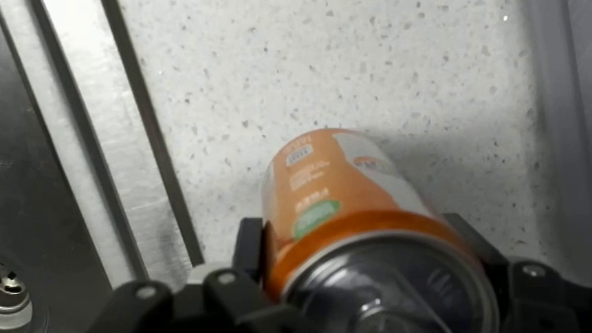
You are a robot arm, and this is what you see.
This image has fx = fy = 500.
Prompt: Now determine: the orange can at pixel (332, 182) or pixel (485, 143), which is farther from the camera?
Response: pixel (485, 143)

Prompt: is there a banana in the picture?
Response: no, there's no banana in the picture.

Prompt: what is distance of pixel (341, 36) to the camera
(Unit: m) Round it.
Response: 0.21

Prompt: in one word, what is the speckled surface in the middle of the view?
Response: countertop

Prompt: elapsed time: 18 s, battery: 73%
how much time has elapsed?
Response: 18 seconds have elapsed.

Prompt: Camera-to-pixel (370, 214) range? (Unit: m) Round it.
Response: 0.13

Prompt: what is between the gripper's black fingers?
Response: a drink can is between the gripper's black fingers.

